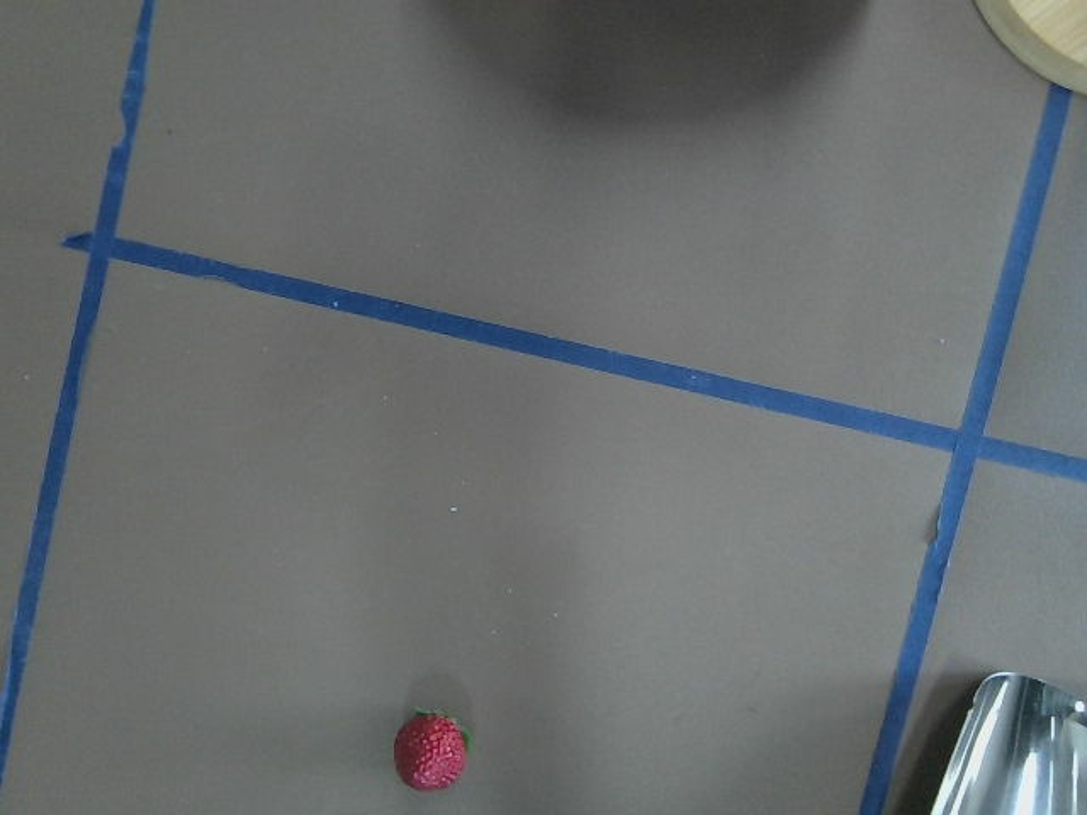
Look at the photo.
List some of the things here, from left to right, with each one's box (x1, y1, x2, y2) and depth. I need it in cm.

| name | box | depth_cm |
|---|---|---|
| red strawberry | [394, 710, 469, 791] | 33.8 |
| shiny metal cup | [931, 672, 1087, 815] | 33.5 |

